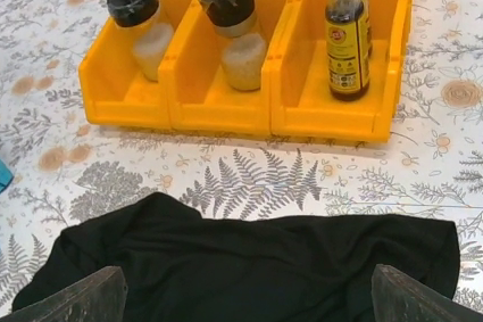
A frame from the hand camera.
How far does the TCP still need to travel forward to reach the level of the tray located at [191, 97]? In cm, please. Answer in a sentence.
The approach depth from the fingertips to the tray located at [191, 97] is about 36.6 cm.

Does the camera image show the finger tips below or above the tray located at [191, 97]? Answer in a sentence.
The finger tips appear below the tray located at [191, 97] in the camera image.

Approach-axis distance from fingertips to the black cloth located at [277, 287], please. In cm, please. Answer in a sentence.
The black cloth located at [277, 287] lies ahead of the gripper tips, along the gripper axis, by 12.5 cm.

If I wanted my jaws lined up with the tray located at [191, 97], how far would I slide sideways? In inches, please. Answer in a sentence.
The lateral offset of the tray located at [191, 97] from the gripper fingertips is 2.8 in left.

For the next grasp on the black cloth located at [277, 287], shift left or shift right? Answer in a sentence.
To reach the black cloth located at [277, 287], the hand has to go right.

